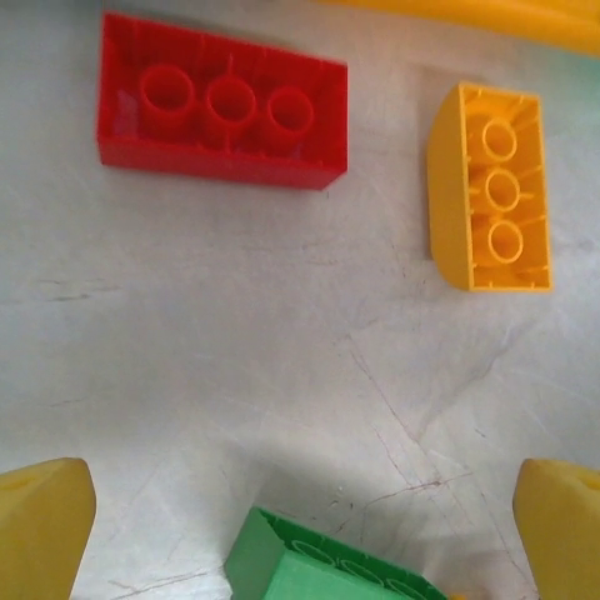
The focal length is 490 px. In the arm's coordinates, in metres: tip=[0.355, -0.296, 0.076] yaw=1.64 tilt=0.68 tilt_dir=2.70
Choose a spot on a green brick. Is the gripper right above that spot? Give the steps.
Green brick: at (326, 569)
Spot straight below the gripper: (236, 445)
Gap right in the picture ~ 0.014 m
Gap up in the picture ~ -0.025 m
Picture right, in the arm's axes = (cos(yaw), sin(yaw)) = (cos(1.64), sin(1.64)) = (-0.069, 0.998)
Picture up, in the arm's axes = (-sin(yaw), cos(yaw)) = (-0.998, -0.069)
Move = gap right * picture right + gap up * picture up = 0.014 * (-0.069, 0.998) + (-0.025) * (-0.998, -0.069) = (0.024, 0.016) m
New position = tip + move = (0.355, -0.296) + (0.024, 0.016) = (0.379, -0.280) m
Length of the move = sqrt(0.024**2 + 0.016**2) = 0.029 m
Lined up (within 0.02 m)? 0.029 >= 0.02, so no
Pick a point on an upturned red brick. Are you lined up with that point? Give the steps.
Upturned red brick: at (223, 114)
Spot straight below the gripper: (236, 445)
Gap right in the picture ~ -0.010 m
Gap up in the picture ~ 0.090 m
Picture right, in the arm's axes = (cos(yaw), sin(yaw)) = (cos(1.64), sin(1.64)) = (-0.069, 0.998)
Picture up, in the arm's axes = (-sin(yaw), cos(yaw)) = (-0.998, -0.069)
Move = gap right * picture right + gap up * picture up = -0.010 * (-0.069, 0.998) + 0.090 * (-0.998, -0.069) = (-0.089, -0.016) m
New position = tip + move = (0.355, -0.296) + (-0.089, -0.016) = (0.266, -0.312) m
Length of the move = sqrt((-0.089)**2 + (-0.016)**2) = 0.090 m
Lined up (within 0.02 m)? 0.090 >= 0.02, so no
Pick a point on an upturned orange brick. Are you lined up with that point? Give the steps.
Upturned orange brick: at (493, 188)
Spot straight below the gripper: (236, 445)
Gap right in the picture ~ 0.077 m
Gap up in the picture ~ 0.079 m
Picture right, in the arm's axes = (cos(yaw), sin(yaw)) = (cos(1.64), sin(1.64)) = (-0.069, 0.998)
Picture up, in the arm's axes = (-sin(yaw), cos(yaw)) = (-0.998, -0.069)
Move = gap right * picture right + gap up * picture up = 0.077 * (-0.069, 0.998) + 0.079 * (-0.998, -0.069) = (-0.084, 0.071) m
New position = tip + move = (0.355, -0.296) + (-0.084, 0.071) = (0.271, -0.225) m
Length of the move = sqrt((-0.084)**2 + 0.071**2) = 0.110 m
Lined up (within 0.02 m)? 0.110 >= 0.02, so no
